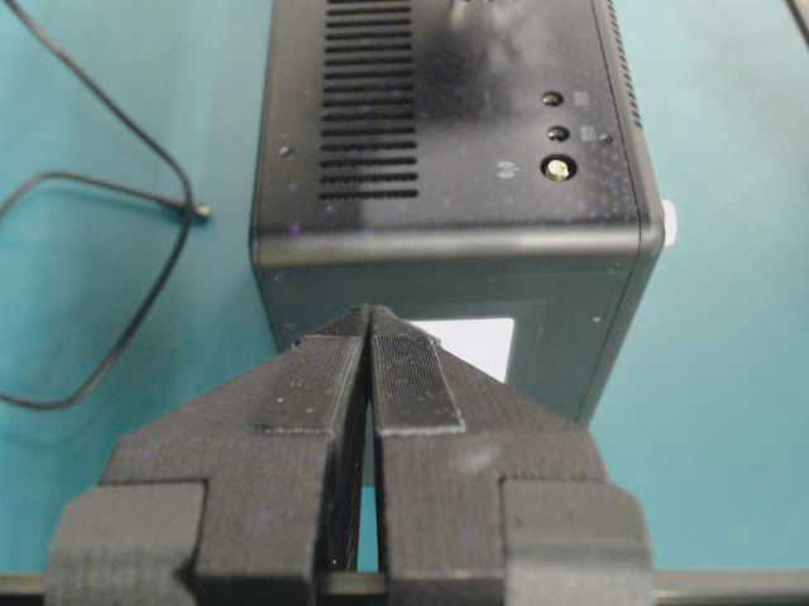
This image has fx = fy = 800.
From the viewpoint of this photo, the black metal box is 24.7 cm away.
